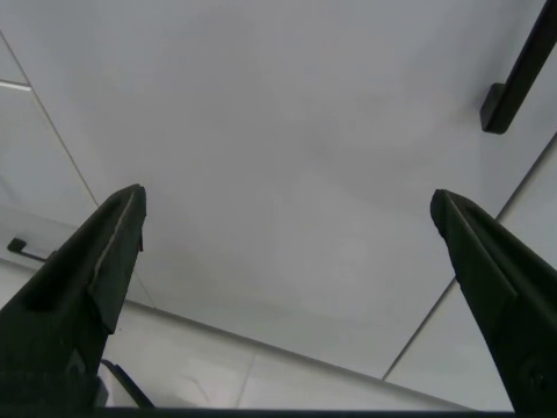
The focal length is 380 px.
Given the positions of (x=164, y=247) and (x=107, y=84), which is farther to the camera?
(x=164, y=247)

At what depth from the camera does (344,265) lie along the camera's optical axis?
407mm

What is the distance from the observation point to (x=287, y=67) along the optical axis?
0.852ft

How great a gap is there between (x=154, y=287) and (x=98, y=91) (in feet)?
1.244

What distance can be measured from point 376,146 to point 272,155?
0.287ft

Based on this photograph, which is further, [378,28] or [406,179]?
[406,179]

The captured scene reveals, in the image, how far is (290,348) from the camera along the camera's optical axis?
1.995 feet

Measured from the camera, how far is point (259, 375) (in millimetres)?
624

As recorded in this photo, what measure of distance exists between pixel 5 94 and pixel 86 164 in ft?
0.330

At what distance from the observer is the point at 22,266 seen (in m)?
0.831

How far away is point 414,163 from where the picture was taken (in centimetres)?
28.7

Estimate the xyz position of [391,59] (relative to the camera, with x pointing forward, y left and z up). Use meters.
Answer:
(0.237, -0.069, 0.092)

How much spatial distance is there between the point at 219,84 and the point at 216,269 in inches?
11.32

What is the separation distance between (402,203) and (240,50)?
176 mm

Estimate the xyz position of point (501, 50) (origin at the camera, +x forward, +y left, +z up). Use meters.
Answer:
(0.212, -0.122, 0.087)

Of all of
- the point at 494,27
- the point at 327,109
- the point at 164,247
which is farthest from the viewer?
the point at 164,247

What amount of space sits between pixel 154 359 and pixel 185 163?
1.408 feet

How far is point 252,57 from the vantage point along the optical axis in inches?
10.28

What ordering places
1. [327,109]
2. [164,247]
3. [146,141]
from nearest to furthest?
[327,109] < [146,141] < [164,247]

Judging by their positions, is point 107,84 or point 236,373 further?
point 236,373

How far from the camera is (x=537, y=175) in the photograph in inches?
10.34

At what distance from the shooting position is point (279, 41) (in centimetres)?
24.7

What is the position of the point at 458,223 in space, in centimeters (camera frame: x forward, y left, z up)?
(11.0, -5.1, -0.4)
